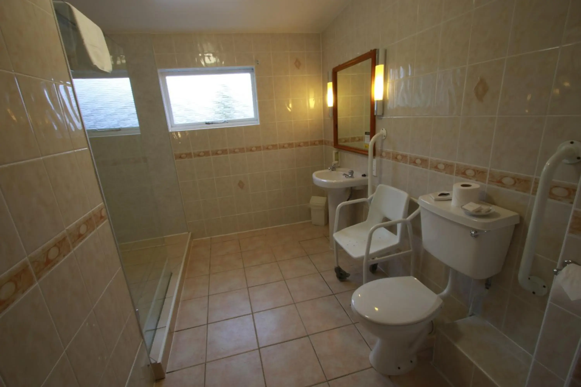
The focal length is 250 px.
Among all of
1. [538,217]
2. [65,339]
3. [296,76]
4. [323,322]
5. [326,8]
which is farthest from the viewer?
[296,76]

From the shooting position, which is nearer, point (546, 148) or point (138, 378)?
point (546, 148)

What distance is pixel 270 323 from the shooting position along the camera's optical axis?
1775 millimetres

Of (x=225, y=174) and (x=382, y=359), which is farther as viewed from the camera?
(x=225, y=174)

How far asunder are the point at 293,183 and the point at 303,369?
2097mm

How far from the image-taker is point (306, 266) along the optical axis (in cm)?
240

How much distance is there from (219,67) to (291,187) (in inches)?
62.0

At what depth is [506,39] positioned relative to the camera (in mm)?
1052

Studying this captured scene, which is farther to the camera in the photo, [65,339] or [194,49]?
[194,49]

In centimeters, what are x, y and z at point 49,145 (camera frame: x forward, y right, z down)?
(82, -78, -16)

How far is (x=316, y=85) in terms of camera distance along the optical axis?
2945 mm

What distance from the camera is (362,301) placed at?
4.29ft

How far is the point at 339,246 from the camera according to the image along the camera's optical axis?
2.44 metres

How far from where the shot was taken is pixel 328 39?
2.65m

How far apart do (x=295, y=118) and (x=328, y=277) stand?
1827 mm

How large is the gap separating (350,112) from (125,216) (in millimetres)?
2012

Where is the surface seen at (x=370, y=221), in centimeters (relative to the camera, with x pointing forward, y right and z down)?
(209, 66, 23)

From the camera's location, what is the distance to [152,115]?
2.65 meters

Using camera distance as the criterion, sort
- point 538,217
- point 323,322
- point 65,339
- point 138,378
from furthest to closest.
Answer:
point 323,322, point 138,378, point 538,217, point 65,339

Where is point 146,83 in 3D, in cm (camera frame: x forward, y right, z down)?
(257, -146, -112)

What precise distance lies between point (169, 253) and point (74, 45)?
207 cm

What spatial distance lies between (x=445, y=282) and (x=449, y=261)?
399 millimetres

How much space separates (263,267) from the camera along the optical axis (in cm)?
244
